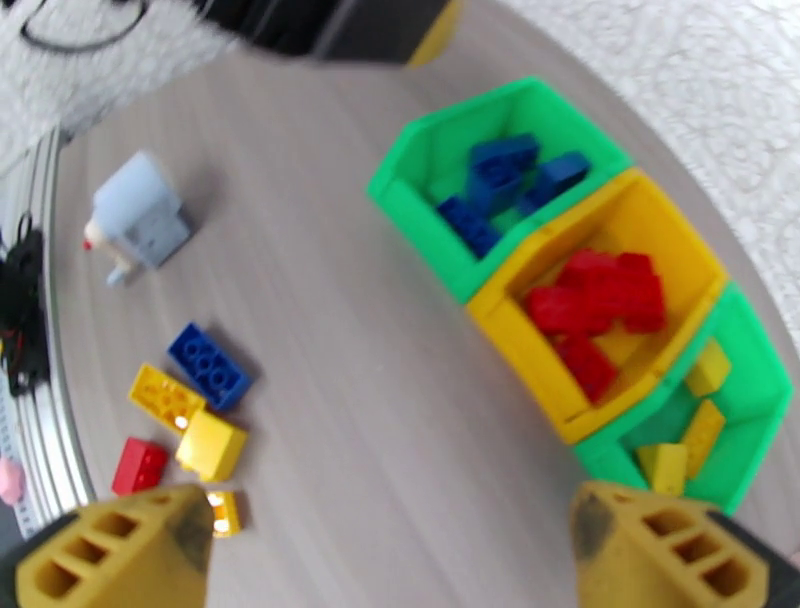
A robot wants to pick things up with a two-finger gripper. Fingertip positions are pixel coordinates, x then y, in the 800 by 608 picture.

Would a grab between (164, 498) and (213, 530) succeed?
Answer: No

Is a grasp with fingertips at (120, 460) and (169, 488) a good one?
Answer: Yes

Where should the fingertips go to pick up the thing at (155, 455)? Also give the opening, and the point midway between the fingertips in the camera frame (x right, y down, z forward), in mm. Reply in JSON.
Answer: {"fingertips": [[117, 453], [177, 491]], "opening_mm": 64, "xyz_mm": [-190, 124, 253]}

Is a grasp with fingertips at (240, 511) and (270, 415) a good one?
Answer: No

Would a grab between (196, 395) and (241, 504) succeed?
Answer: Yes

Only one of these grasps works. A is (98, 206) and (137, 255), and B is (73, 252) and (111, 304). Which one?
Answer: A

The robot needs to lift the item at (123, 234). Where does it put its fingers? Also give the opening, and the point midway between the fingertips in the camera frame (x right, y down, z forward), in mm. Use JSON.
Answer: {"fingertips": [[95, 256], [164, 172]], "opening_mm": 90, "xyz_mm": [-218, -77, 279]}

